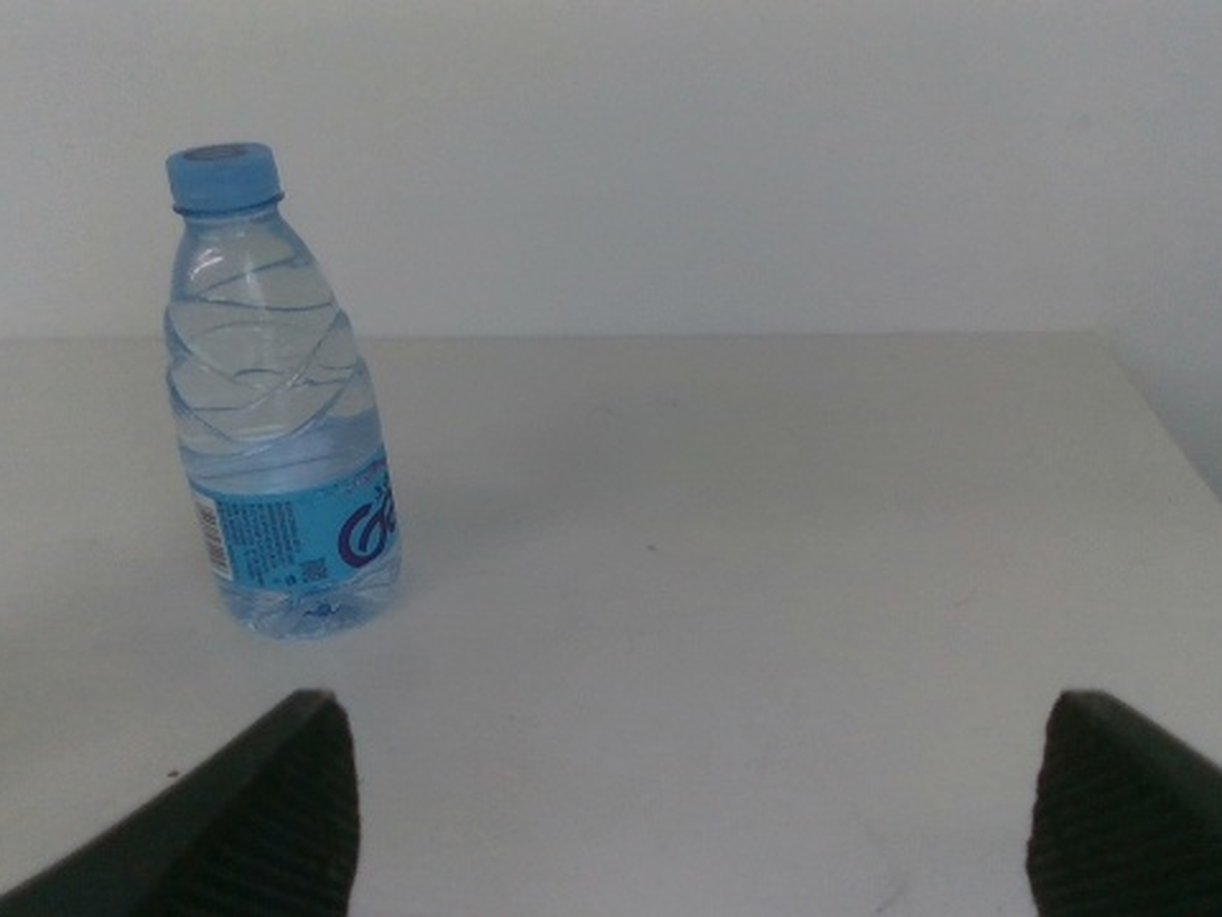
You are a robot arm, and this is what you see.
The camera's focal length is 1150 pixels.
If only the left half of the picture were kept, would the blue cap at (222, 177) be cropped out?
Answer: no
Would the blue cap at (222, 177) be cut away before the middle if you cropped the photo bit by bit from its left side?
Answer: yes
